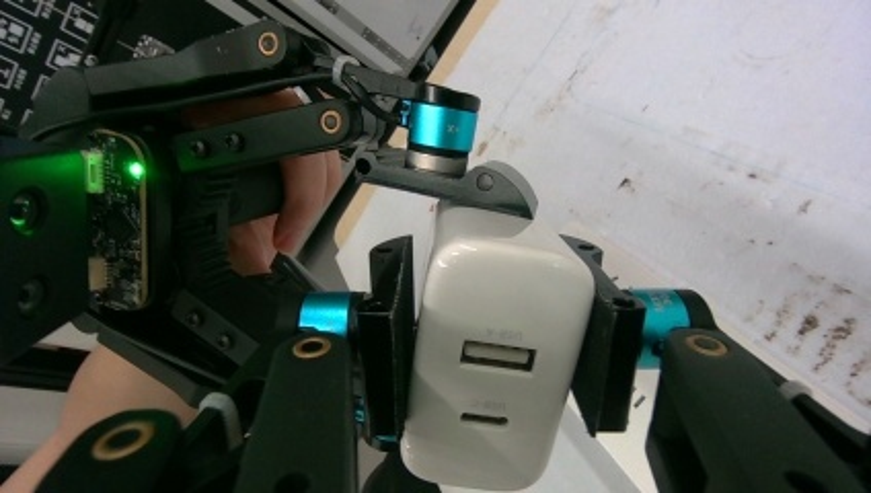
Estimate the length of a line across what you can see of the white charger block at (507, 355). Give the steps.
True size ≈ 2.9 cm
Endpoints: (418, 339), (574, 367)
Apparent size = √((574 − 418)² + (367 − 339)²) = 158 px
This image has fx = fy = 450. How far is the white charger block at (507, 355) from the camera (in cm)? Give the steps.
Distance = focal length × true size ÷ apparent size = 450 × 2.9 ÷ 158 = 8.3 cm
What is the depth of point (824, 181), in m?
0.222
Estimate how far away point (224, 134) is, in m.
0.109
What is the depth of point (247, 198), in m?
0.150
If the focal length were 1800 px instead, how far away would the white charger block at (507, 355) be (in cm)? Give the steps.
Distance = focal length × true size ÷ apparent size = 1800 × 2.9 ÷ 158 = 33.0 cm
